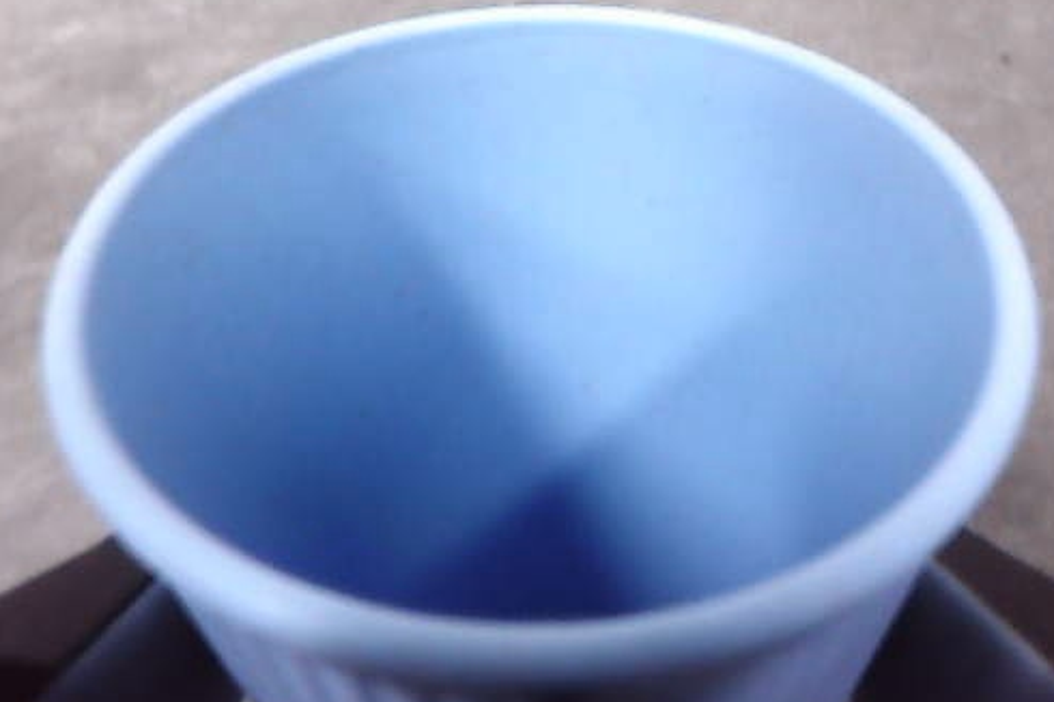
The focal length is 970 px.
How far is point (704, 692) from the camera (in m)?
0.06
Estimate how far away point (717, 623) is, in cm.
5.7
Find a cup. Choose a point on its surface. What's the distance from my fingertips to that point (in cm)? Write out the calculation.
Where the fingertips would meet: at (547, 464), depth: about 13.4 cm
Cup: at (523, 364), depth: about 12.8 cm
Forward = object depth - fingertip depth = 12.8 - 13.4 = -0.6 cm
Right of the fingertips: about -0.3 cm
Down from the fingertips: about -1.4 cm
Straight-line distance = sqrt(forward^2 + right^2 + down^2) = sqrt((-0.6)^2 + (-0.3)^2 + (-1.4)^2) = 1.6 cm
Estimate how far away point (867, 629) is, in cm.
6.9
